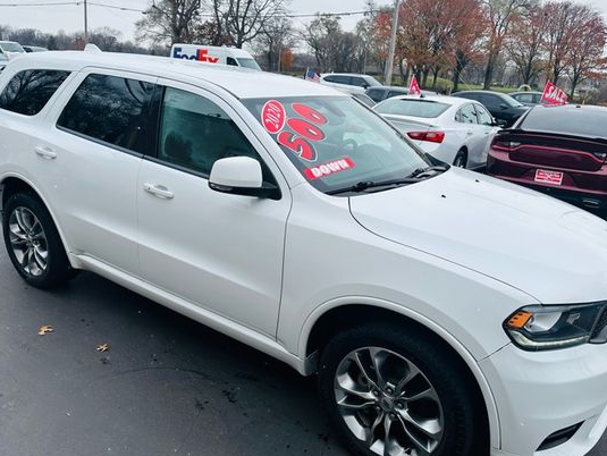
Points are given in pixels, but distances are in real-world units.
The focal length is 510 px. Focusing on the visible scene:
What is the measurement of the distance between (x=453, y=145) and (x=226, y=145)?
19.6ft

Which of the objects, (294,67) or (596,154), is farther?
(294,67)

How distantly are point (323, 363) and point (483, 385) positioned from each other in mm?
790

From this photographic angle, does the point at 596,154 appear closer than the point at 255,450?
No

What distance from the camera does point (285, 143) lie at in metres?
2.67

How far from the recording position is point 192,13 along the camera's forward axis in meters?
48.8

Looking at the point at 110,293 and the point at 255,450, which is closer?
the point at 255,450

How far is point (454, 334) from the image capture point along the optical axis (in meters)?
2.03

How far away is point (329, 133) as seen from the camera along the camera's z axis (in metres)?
2.99

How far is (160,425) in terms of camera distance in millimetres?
2645

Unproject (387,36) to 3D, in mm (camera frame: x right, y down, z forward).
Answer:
(7373, -16793, 44480)

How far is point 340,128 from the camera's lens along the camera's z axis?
3.12m

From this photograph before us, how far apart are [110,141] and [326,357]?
6.47 ft

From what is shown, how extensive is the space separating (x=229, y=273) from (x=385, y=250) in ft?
3.03

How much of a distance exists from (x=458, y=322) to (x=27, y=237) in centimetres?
338

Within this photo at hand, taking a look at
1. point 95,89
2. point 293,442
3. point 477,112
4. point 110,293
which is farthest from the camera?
point 477,112

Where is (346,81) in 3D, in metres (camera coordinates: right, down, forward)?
(2.02, -6.87, 23.68)

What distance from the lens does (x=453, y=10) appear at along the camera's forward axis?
4149cm

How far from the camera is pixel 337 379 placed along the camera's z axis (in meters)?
2.48

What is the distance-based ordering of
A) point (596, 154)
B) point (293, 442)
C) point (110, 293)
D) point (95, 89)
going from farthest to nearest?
point (596, 154), point (110, 293), point (95, 89), point (293, 442)

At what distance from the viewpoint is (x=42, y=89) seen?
12.3 ft

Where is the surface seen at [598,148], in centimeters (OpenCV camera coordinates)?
(347, -94, 596)

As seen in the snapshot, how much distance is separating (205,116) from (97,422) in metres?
1.75
